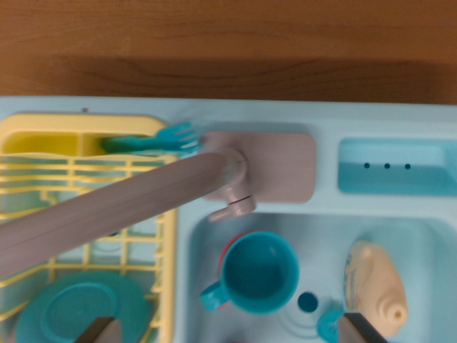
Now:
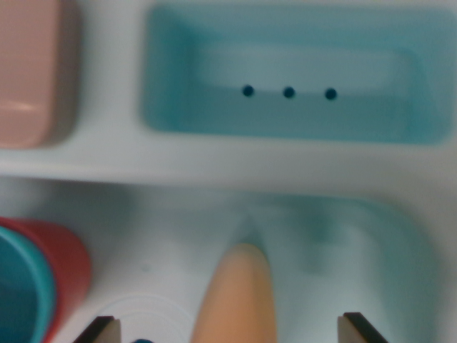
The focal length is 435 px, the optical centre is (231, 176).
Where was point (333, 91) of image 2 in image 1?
[409, 165]
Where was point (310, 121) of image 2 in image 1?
[398, 179]
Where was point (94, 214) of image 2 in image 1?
[282, 227]
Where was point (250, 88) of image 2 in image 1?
[368, 164]
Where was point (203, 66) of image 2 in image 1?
[345, 155]
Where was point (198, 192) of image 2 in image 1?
[335, 214]
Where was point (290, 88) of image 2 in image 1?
[388, 164]
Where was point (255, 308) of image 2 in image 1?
[392, 264]
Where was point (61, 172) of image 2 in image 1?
[307, 211]
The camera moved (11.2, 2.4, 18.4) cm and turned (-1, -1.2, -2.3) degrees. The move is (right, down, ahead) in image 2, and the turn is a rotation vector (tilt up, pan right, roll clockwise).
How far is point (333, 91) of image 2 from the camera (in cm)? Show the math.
Match in image 1: (409, 165)
Lens distortion: small
Without the rotation = (409, 165) rotated by (1, 1.2, 2.3) degrees = (420, 165)
Disparity in x = 420 - 333 = 87 px
Pixels from centre = 420 - 231 = 189 px
Depth = (focal length * move right - pixels from centre * move ahead) / disparity = (435 * 11.2 - 189 * 18.4) / 87 = (4872 - 3477.6) / 87 = 1394.4 / 87 = 16.0 cm
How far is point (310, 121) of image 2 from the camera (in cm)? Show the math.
Match in image 1: (398, 179)
Lens distortion: small
Without the rotation = (398, 179) rotated by (1, 1.2, 2.3) degrees = (408, 178)
Disparity in x = 408 - 310 = 98 px
Pixels from centre = 408 - 231 = 177 px
Depth = (focal length * move right - pixels from centre * move ahead) / disparity = (435 * 11.2 - 177 * 18.4) / 98 = (4872 - 3256.8) / 98 = 1615.2 / 98 = 16.5 cm
